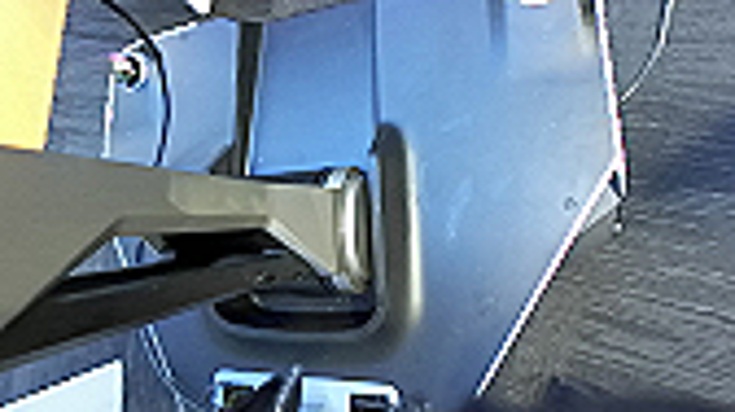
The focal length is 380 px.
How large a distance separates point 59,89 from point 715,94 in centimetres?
139.5

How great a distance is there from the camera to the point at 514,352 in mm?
635

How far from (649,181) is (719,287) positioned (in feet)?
0.582

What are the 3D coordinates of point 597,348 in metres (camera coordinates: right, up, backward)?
(0.378, -0.218, -0.598)

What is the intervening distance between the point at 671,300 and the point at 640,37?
410mm

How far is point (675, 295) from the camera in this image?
56.9 centimetres

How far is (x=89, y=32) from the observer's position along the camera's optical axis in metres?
0.970

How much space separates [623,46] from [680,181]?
9.07 inches

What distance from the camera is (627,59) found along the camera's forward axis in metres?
0.603

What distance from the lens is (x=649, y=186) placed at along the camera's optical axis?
586 millimetres

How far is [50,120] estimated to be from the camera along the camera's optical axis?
1.004 metres

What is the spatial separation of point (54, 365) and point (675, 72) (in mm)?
1458

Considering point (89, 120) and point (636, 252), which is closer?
point (636, 252)

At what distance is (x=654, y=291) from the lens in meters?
0.578

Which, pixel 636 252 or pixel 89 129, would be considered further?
pixel 89 129

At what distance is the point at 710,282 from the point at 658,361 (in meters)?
0.139

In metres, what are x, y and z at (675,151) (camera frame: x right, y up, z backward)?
(0.486, 0.089, -0.578)

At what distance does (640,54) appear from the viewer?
1.961ft

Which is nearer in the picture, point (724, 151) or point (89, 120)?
point (724, 151)

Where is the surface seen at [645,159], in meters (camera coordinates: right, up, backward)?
(0.448, 0.077, -0.589)

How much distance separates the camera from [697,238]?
56.5cm
